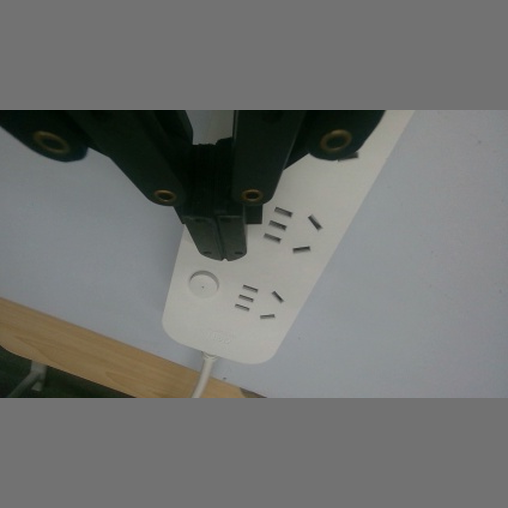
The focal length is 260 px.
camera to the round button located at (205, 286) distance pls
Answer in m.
0.125 m

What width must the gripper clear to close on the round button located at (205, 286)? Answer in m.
0.013 m

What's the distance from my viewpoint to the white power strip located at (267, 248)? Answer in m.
0.115 m

